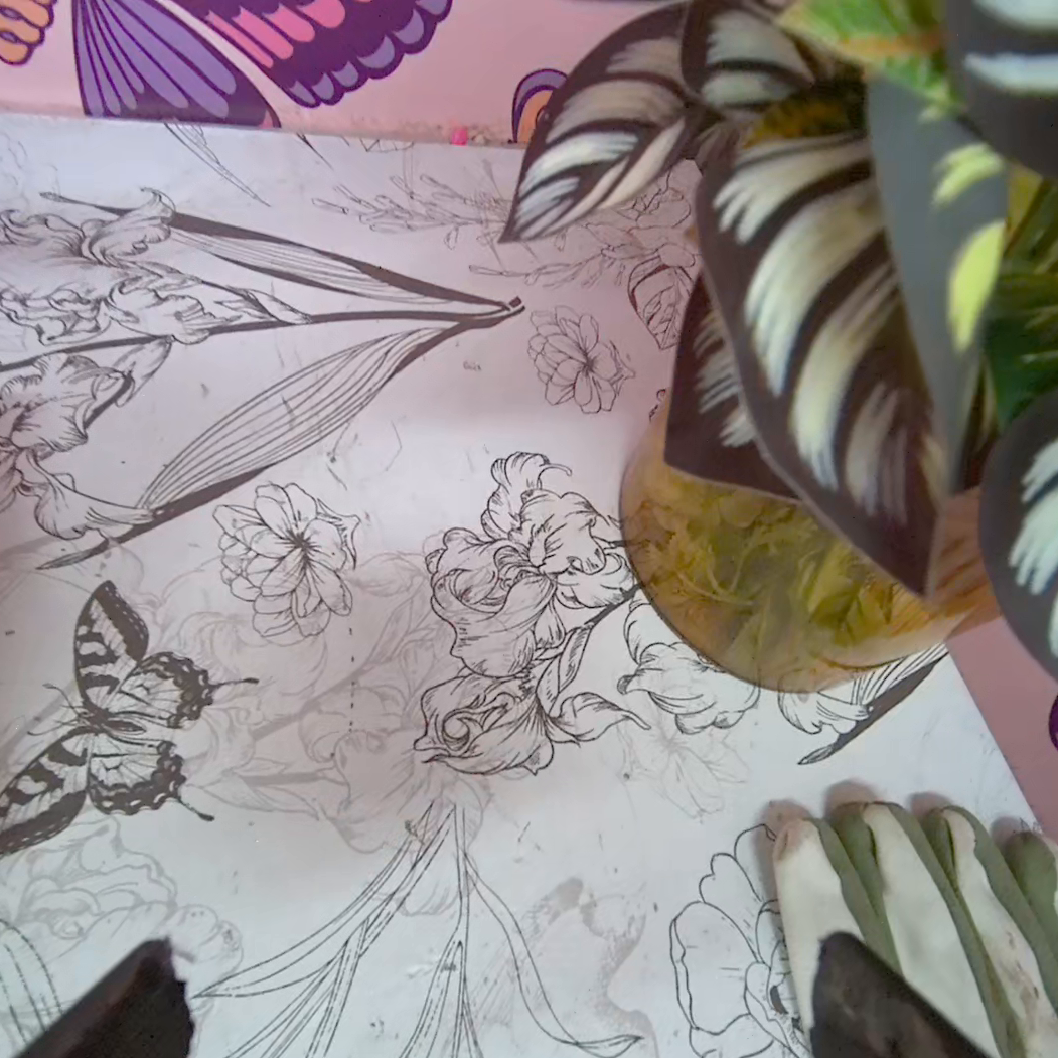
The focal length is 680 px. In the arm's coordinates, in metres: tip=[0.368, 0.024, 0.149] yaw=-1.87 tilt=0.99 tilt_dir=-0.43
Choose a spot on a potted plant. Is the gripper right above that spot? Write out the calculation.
Potted plant: pixel (778, 585)
Where the gripper would land: (405, 994)
Gap right in the image ~ 0.129 m
Gap up in the image ~ 0.131 m
Image right, in the arm's axes = (cos(yaw), sin(yaw)) = (cos(-1.87), sin(-1.87)) = (-0.295, -0.956)
Image up, in the arm's axes = (-sin(yaw), cos(yaw)) = (0.956, -0.295)
Move = gap right * image right + gap up * image up = 0.129 * (-0.295, -0.956) + 0.131 * (0.956, -0.295) = (0.087, -0.162) m
New position = tip + move = (0.368, 0.024) + (0.087, -0.162) = (0.455, -0.138) m
Length of the move = sqrt(0.087**2 + (-0.162)**2) = 0.184 m
Lined up (within 0.02 m)? 0.184 >= 0.02, so no
